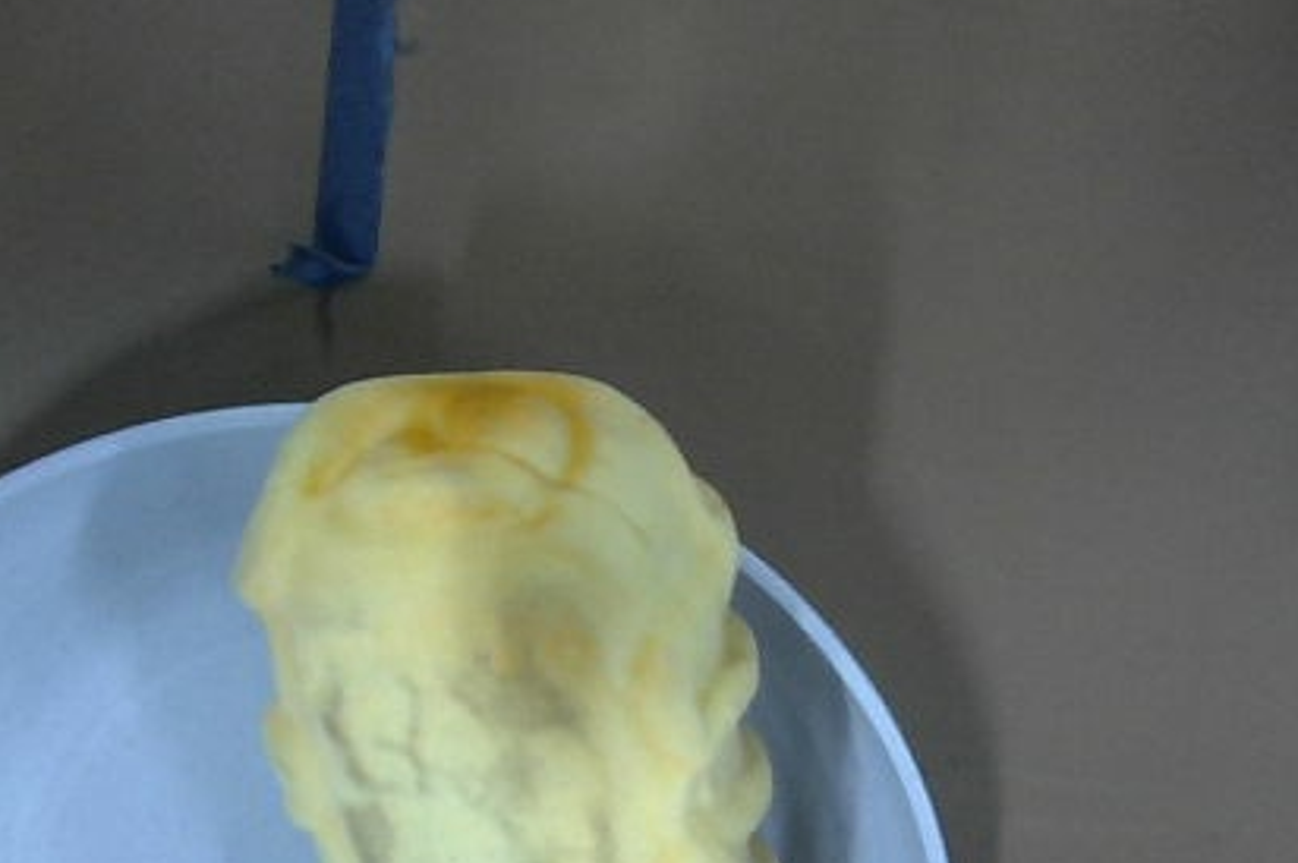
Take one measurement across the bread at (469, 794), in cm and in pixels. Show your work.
Physical size: about 6.4 cm
Opposite edges: (295, 817), (764, 757)
Apparent size = sqrt((764 - 295)^2 + (817 - 757)^2) = 473 px
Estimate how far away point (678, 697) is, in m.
0.182
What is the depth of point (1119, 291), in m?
0.237
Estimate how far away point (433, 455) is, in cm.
17.7
